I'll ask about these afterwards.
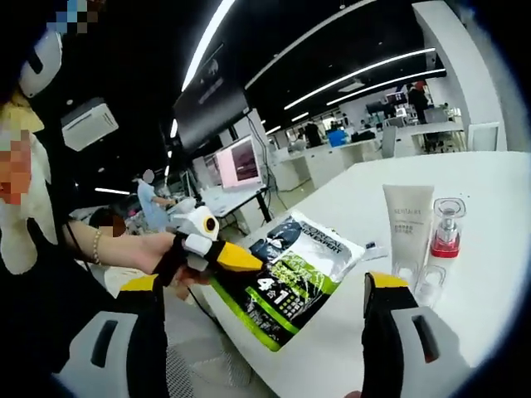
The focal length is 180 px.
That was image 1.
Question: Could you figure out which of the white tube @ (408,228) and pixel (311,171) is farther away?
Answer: pixel (311,171)

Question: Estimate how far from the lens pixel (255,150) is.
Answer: 0.741 meters

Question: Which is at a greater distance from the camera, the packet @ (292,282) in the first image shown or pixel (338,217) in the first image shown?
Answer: pixel (338,217) in the first image shown

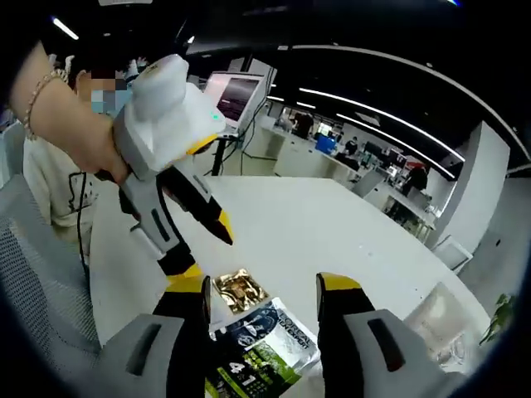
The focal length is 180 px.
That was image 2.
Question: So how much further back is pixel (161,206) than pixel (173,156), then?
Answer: 0.025 meters

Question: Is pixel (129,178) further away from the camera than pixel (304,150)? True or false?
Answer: false

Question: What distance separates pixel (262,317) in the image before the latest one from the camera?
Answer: 0.143 meters

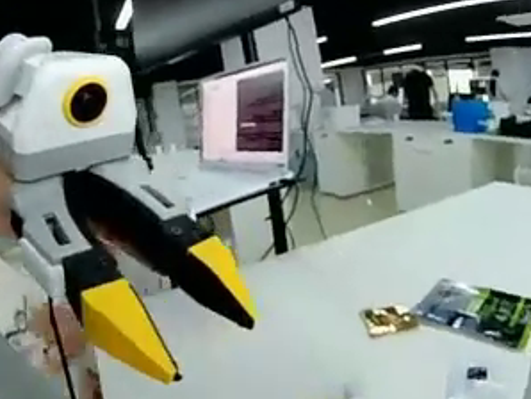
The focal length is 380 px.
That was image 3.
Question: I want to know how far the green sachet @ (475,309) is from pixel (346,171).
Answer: 3.534 meters

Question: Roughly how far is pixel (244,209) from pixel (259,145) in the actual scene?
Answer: 1.446 meters

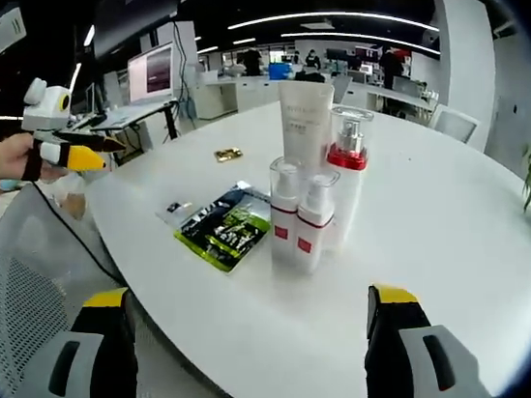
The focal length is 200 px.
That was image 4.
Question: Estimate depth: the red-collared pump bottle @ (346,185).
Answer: 0.181 meters

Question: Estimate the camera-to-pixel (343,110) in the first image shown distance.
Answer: 4.794 meters

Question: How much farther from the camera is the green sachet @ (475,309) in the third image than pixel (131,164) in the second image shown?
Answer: 0.315 meters

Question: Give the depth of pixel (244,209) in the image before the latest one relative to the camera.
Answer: 2.237 meters

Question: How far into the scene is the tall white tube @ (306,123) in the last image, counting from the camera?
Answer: 0.185 meters

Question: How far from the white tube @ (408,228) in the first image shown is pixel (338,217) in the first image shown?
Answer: 0.397 meters

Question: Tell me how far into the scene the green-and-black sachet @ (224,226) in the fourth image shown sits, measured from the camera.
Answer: 0.285 meters

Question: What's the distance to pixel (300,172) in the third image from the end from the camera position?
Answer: 2.739 meters

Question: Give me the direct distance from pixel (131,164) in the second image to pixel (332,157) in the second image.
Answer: 2.652 meters

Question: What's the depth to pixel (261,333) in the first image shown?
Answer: 0.132 meters

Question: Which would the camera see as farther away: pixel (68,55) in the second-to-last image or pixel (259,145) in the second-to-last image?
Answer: pixel (259,145) in the second-to-last image

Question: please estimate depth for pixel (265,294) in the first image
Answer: 0.160 meters

